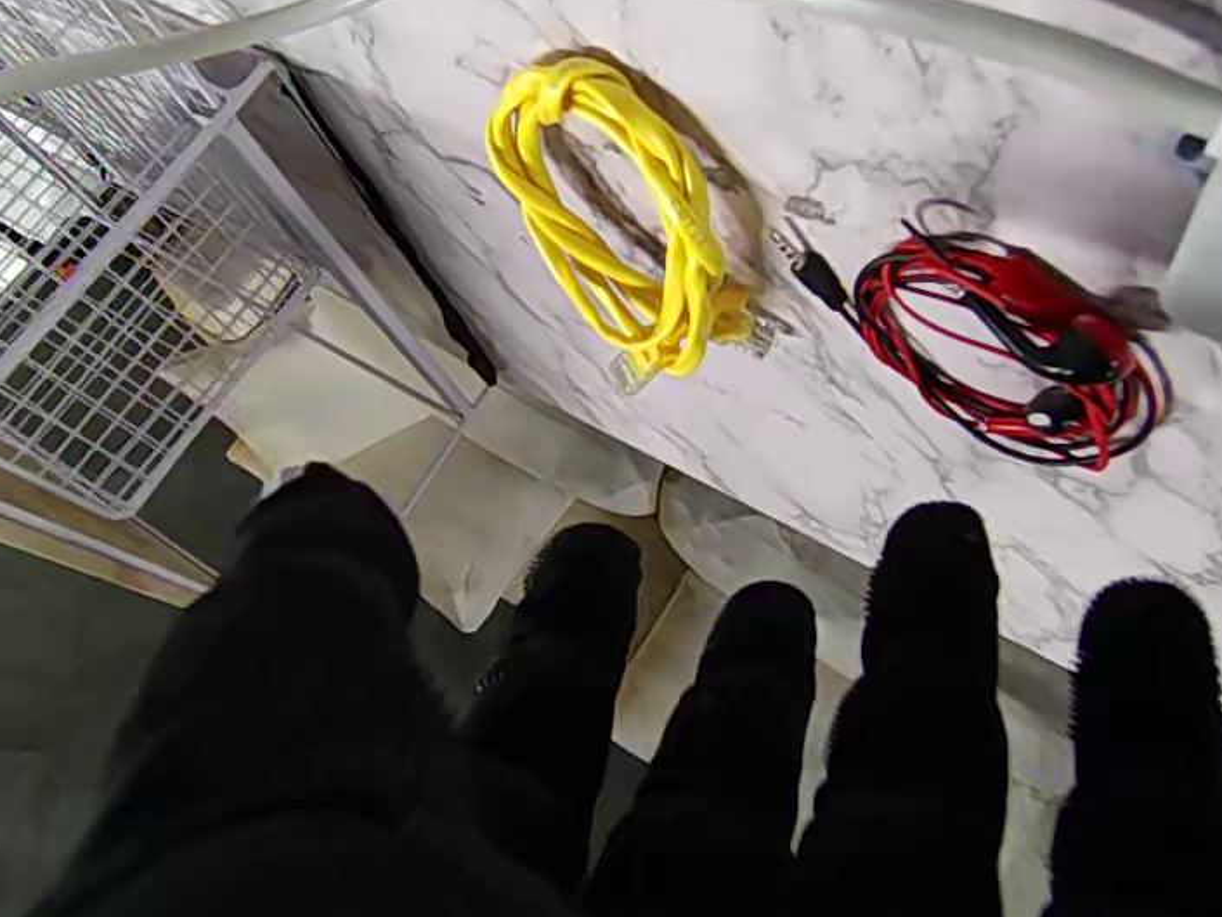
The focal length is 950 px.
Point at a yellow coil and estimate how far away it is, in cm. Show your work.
Pixel: (669, 312)
Edges: (536, 67), (703, 353)
Size in pixels = sqrt((703 - 536)^2 + (353 - 67)^2) = 331 px
True size ≈ 8.7 cm
Depth = focal length * true size / size in pixels = 950 * 8.7 / 331 = 25.0 cm
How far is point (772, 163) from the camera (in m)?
0.22
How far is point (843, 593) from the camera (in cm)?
76.4
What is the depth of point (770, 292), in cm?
27.6
